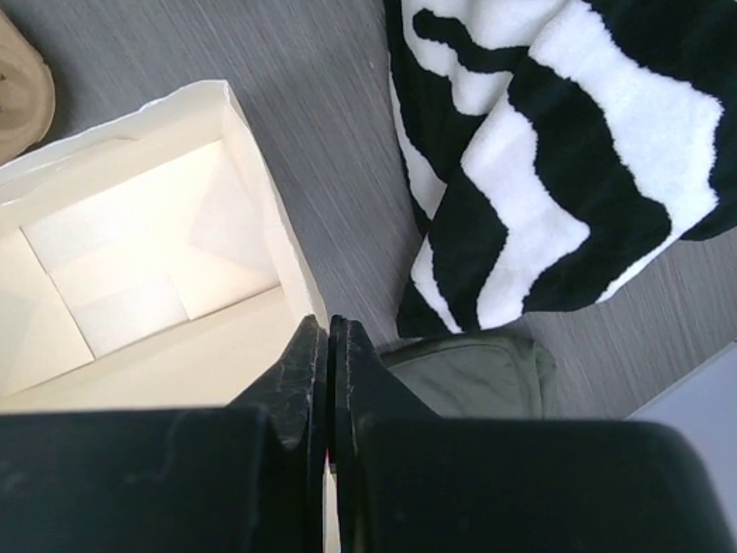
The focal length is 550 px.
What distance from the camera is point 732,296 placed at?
56.9 centimetres

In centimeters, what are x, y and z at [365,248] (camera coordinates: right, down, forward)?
(-0.3, -2.1, 42.6)

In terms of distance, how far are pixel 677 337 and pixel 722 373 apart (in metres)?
0.112

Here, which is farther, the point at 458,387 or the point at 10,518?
the point at 458,387

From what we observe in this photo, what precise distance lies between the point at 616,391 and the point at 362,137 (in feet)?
1.177

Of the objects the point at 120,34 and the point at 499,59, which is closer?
the point at 499,59

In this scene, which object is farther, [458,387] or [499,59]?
[458,387]

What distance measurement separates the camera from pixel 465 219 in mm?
350

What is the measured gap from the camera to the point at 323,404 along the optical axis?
0.291 feet

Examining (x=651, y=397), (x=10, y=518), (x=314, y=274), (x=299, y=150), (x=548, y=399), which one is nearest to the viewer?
(x=10, y=518)

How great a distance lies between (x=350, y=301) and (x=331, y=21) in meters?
0.203

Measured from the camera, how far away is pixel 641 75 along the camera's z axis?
0.926 ft

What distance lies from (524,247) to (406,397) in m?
0.284

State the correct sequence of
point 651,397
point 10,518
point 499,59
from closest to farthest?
point 10,518
point 499,59
point 651,397

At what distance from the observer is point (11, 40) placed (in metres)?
0.282

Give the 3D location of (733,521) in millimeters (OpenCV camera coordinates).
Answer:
(314, 210, 489)

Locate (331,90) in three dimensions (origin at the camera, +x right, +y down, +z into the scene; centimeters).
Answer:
(-2.6, -13.1, 38.7)

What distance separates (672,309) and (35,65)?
1.848 feet

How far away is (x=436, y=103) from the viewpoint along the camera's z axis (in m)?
0.337

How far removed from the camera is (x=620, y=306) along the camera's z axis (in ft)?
1.721

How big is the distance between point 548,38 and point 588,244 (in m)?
0.133

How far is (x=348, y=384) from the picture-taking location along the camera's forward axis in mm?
96

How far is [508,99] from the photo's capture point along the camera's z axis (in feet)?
0.969
